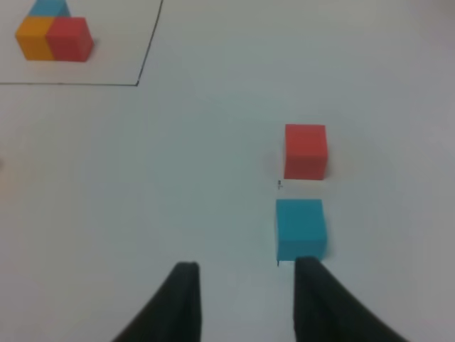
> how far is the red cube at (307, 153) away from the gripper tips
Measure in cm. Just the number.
30.5
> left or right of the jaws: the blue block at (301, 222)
right
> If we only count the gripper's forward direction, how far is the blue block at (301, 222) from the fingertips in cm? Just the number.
22.0
